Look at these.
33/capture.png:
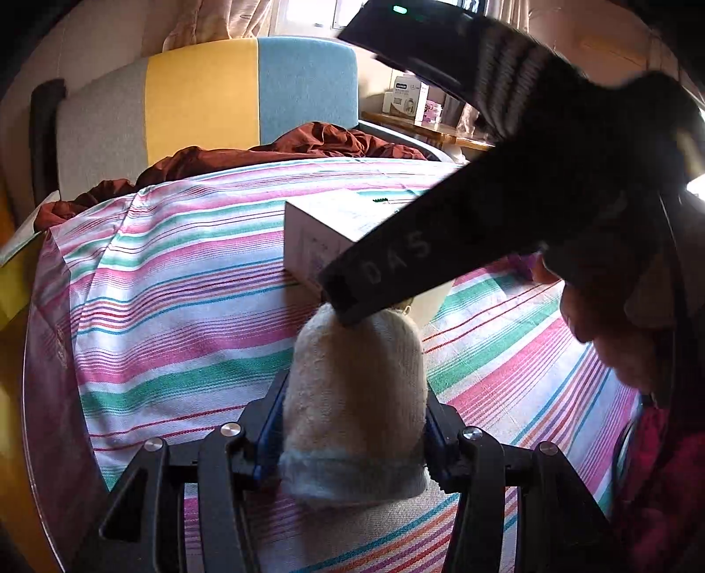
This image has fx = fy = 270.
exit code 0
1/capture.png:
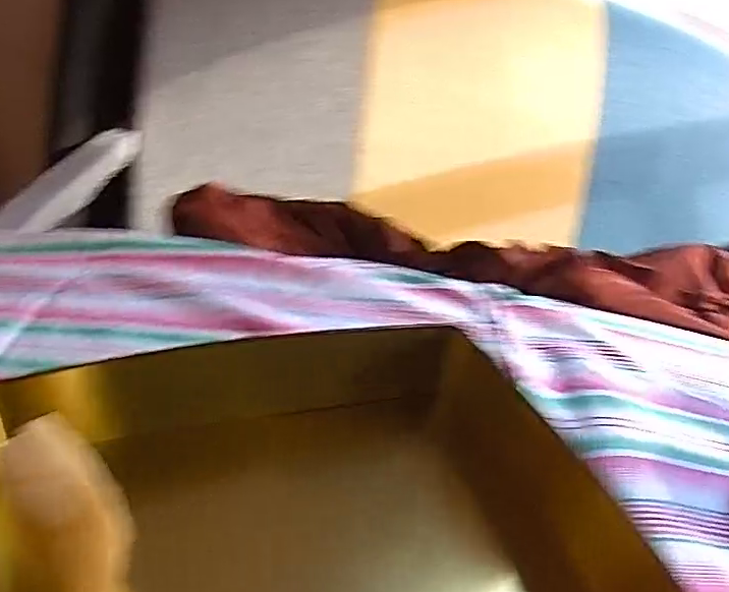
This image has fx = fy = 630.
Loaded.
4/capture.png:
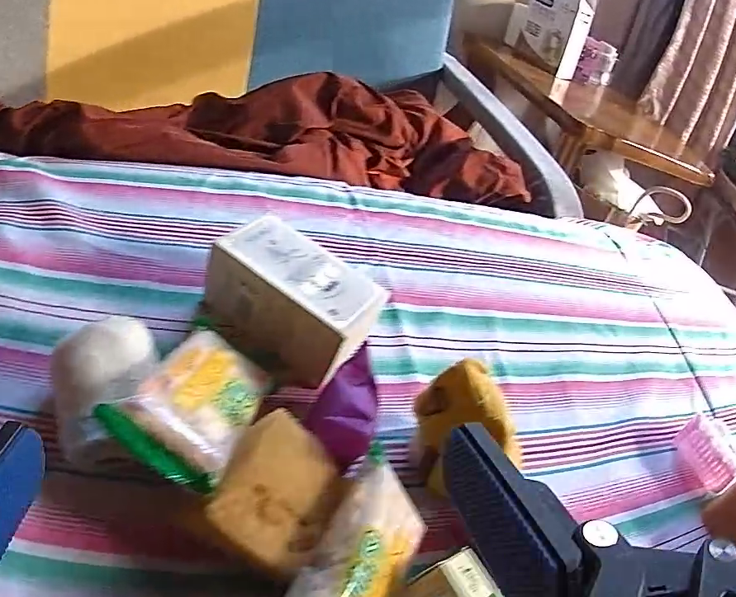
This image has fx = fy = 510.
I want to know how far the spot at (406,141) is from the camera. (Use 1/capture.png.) 1.012 metres.
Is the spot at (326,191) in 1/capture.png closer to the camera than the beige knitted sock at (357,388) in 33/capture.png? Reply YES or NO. NO.
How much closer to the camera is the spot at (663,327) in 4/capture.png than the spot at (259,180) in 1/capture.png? 0.547 metres.
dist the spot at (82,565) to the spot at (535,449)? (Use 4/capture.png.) 0.272 metres.
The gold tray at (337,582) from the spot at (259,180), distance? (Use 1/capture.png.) 0.850 metres.
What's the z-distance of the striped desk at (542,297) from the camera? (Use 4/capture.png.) 0.437 metres.
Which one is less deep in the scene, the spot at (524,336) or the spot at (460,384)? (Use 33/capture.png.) The spot at (460,384).
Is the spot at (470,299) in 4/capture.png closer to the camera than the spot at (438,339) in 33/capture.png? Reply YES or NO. NO.
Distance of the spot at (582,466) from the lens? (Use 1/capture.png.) 0.269 metres.
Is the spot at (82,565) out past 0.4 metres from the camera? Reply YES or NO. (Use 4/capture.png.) NO.
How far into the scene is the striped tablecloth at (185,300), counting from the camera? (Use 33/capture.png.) 0.147 metres.
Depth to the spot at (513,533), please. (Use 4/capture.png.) 0.084 metres.
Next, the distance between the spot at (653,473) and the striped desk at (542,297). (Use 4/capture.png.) 0.184 metres.
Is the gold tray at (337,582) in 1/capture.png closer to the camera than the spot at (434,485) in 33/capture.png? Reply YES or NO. NO.
